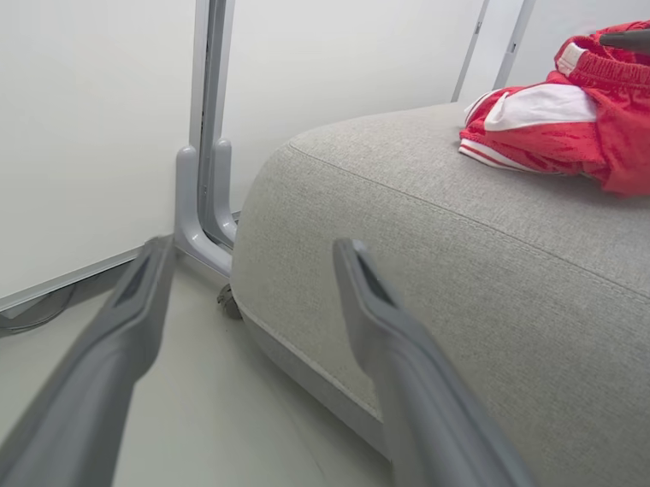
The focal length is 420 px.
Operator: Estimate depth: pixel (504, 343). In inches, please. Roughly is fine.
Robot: 13 inches
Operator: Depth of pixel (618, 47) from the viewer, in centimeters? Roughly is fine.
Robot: 35 centimeters
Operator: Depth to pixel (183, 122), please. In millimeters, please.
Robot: 623 millimeters
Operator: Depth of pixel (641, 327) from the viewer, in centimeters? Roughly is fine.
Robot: 29 centimeters
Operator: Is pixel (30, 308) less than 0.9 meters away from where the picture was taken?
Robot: yes
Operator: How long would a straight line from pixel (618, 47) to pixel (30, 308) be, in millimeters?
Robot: 766 millimeters
